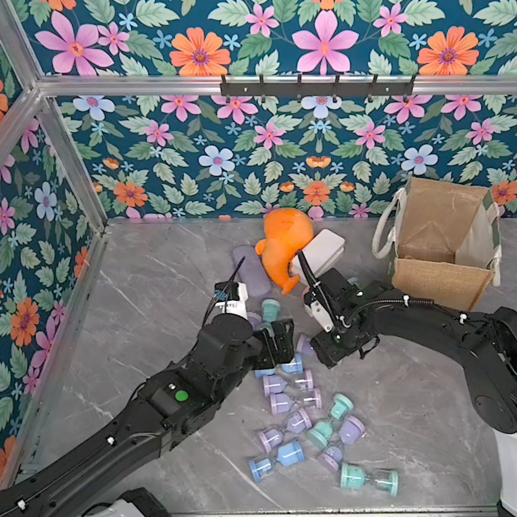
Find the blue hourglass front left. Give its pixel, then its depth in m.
(257, 467), 0.800 m
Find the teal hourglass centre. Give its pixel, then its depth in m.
(342, 404), 0.883 m
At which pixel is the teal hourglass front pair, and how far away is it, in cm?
(351, 475), 78.9 cm
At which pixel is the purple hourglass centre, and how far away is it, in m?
(270, 438), 0.834 m
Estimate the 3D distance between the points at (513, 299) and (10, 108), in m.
1.162
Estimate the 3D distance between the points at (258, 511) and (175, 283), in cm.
54.1
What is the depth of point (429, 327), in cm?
60.1
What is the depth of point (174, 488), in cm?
81.4
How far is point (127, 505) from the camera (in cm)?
65.0
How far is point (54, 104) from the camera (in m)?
0.990
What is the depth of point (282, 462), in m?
0.823
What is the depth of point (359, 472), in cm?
80.3
